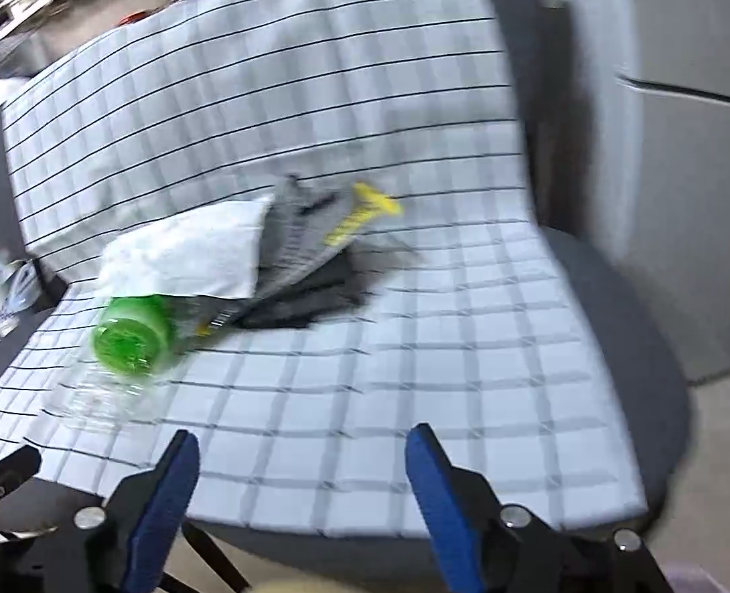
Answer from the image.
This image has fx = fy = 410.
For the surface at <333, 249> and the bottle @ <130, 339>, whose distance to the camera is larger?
the surface at <333, 249>
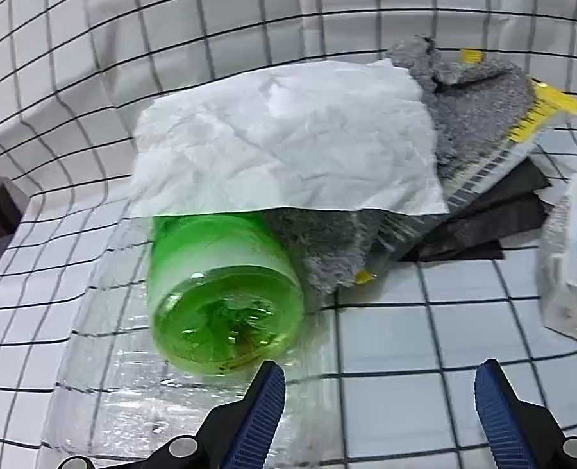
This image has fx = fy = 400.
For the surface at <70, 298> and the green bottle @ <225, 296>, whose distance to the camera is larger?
the surface at <70, 298>
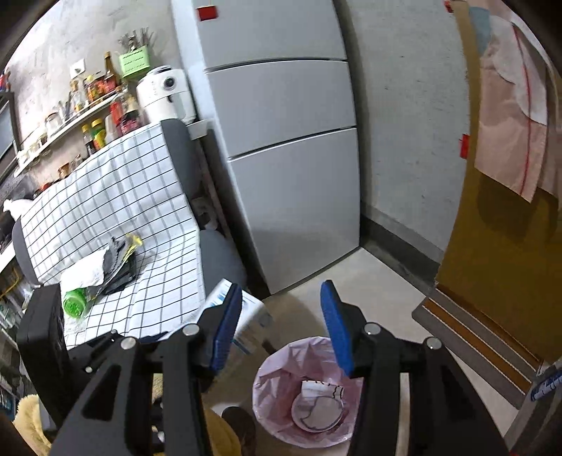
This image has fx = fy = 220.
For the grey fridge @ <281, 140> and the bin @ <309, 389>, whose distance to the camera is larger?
the grey fridge
